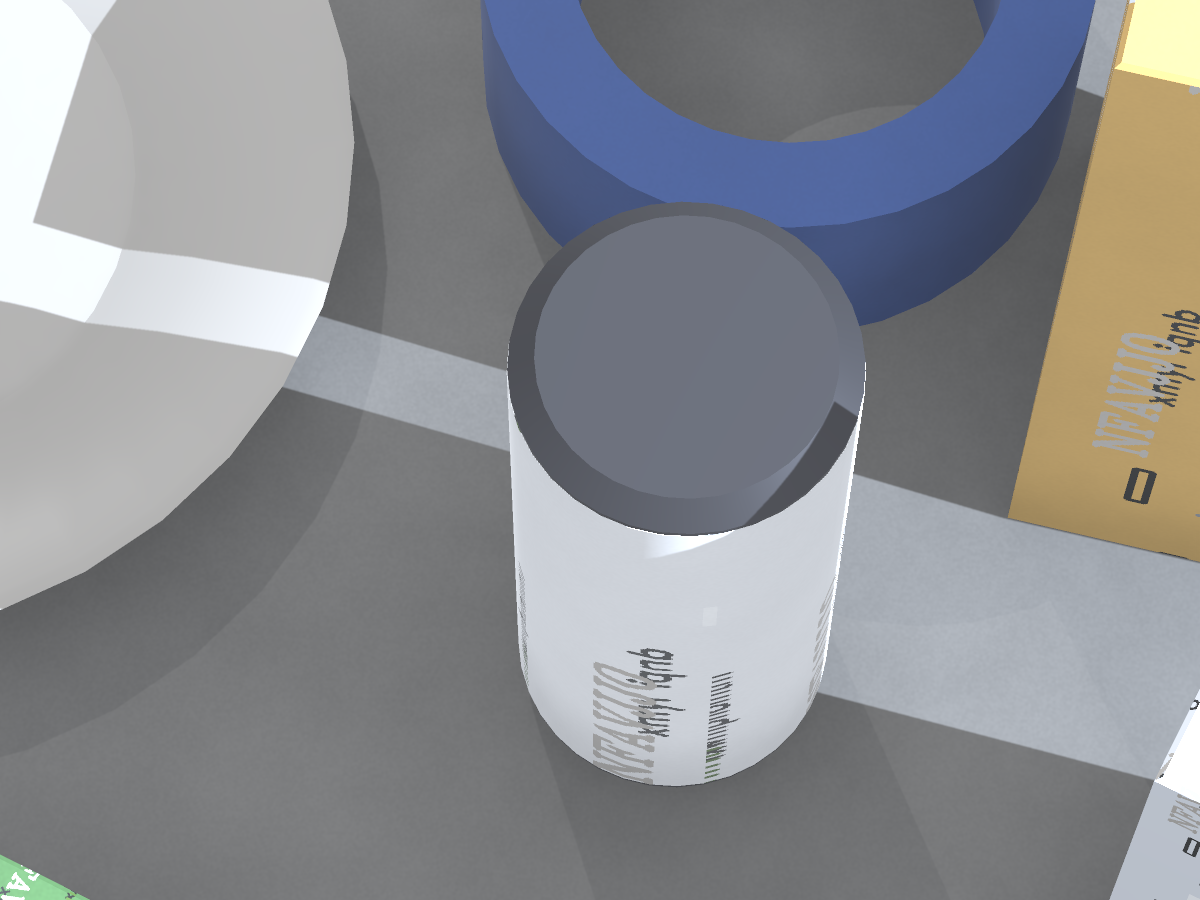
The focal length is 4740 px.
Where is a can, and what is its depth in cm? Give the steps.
Position in the image: (680, 487)
Endpoints: (512, 494), (849, 494)
Size in pixels = 849 − 512 = 337 px
True size ≈ 5.2 cm
Depth = focal length × true size ÷ size in pixels = 4740 × 5.2 ÷ 337 = 73.1 cm
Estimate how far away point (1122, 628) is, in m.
0.824
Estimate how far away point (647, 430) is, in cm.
69.3
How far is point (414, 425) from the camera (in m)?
0.837
